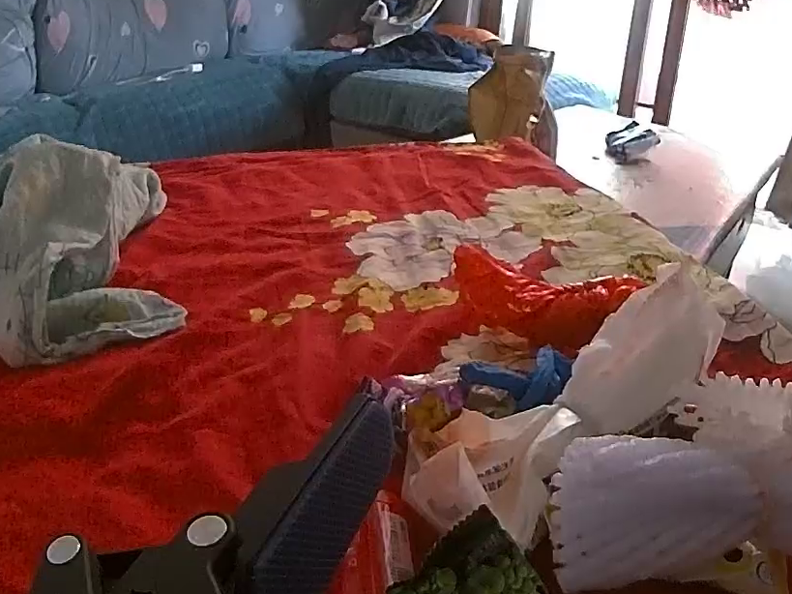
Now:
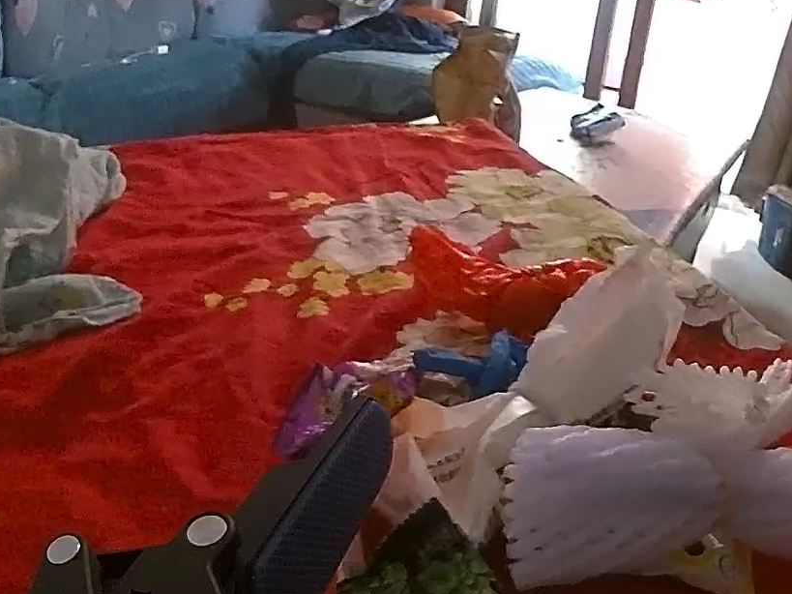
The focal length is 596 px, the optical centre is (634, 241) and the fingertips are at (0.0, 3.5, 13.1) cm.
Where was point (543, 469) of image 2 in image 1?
[589, 478]
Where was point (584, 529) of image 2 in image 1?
[627, 536]
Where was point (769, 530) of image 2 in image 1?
out of view
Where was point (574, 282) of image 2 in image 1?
[616, 299]
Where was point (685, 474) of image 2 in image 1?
[724, 483]
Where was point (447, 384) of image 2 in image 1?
[492, 397]
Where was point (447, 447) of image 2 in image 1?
[496, 457]
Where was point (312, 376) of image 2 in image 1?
[360, 390]
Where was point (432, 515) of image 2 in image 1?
[481, 522]
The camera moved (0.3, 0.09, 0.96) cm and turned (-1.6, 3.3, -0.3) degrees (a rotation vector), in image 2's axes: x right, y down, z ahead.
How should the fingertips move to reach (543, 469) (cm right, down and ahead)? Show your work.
Same point in image 1: (589, 478)
Lens distortion: too large to triangulate
Depth ~ 17.8 cm
Right of the camera ~ -2.9 cm
Down from the camera ~ 7.2 cm
From the fingertips = (right, down, depth) - fingertips = (-2.9, 7.2, 17.8) - (0.0, 3.5, 13.1) = (-2.9, 3.7, 4.7) cm
Between the fingers? no
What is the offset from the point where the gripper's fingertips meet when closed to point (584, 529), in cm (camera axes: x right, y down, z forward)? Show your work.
Same point in image 1: (627, 536)
Lens distortion: too large to triangulate
Depth ~ 18.1 cm
Right of the camera ~ -1.7 cm
Down from the camera ~ 9.6 cm
From the fingertips = (right, down, depth) - fingertips = (-1.7, 9.6, 18.1) - (0.0, 3.5, 13.1) = (-1.7, 6.1, 5.0) cm
Between the fingers? no
